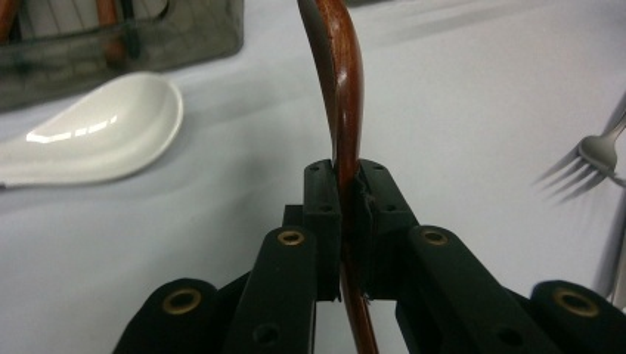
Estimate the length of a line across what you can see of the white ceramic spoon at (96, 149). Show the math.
True size ≈ 3.5 cm
Edges: (71, 104), (113, 179)
Size in pixels = √((113 - 71)² + (179 - 104)²) = 86 px
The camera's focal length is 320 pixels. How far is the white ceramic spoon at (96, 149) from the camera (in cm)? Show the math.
Distance = focal length × true size / size in pixels = 320 × 3.5 / 86 = 13.0 cm
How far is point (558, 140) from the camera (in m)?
0.192
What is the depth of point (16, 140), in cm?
11.5
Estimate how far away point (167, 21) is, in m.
0.132
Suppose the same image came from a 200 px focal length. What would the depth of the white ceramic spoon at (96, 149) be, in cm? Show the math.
Distance = focal length × true size / size in pixels = 200 × 3.5 / 86 = 8.1 cm
